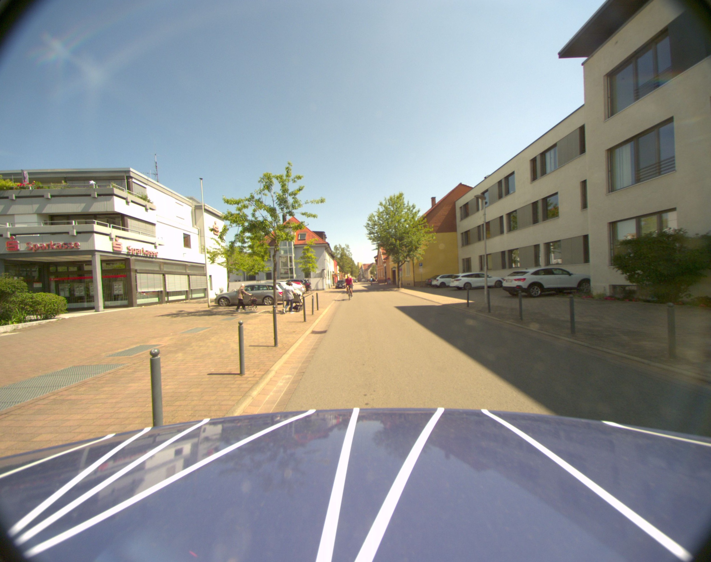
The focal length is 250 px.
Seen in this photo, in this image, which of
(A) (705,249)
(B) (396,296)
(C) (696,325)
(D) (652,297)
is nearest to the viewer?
(C) (696,325)

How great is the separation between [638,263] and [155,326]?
1804cm

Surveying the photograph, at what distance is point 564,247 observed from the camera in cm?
1665

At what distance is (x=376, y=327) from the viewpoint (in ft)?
27.9

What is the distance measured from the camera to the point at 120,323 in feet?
36.0

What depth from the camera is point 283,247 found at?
38047mm

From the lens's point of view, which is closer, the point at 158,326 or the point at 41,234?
the point at 158,326

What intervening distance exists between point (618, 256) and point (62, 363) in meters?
16.5

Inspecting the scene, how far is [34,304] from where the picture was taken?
440 inches

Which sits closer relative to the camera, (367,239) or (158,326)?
(158,326)

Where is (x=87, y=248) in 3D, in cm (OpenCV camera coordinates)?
(-1483, -196, 1377)

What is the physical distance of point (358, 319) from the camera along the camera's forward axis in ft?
34.0

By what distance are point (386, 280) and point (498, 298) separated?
44791 millimetres

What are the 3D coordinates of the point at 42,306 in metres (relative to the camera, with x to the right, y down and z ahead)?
(-13.99, 1.00, 11.10)

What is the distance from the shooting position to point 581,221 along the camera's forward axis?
50.0 ft

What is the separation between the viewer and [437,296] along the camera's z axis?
61.3 ft

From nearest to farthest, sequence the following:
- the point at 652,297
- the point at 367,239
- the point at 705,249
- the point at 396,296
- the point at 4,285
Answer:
1. the point at 705,249
2. the point at 652,297
3. the point at 4,285
4. the point at 396,296
5. the point at 367,239

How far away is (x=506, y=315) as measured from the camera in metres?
9.38

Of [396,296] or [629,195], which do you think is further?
[396,296]

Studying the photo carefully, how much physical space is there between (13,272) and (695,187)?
36945mm

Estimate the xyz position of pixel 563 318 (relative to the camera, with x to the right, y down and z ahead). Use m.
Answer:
(6.79, 1.13, 8.23)

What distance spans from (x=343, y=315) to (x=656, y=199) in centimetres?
1301

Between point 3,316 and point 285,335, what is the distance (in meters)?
12.3
